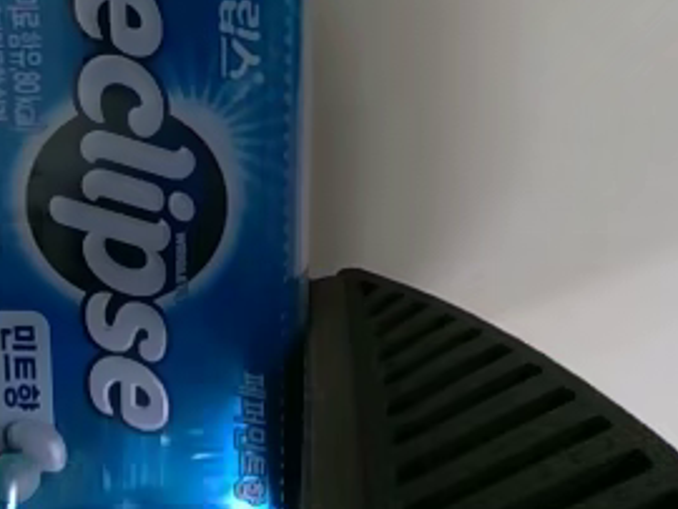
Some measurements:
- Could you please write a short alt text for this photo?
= A blue eclipse mint package stands sideways next to a dark, ridged gripper finger against a pale background.
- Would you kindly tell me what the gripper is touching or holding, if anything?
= The gripper's dark finger appears to be right up against the edge of a blue eclipse package, though whether it is gripping it firmly isn't clear.
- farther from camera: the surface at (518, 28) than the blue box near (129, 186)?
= Yes
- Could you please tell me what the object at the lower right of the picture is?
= It is a black, slotted piece with a curved edge, which looks like a finger of the gripper.
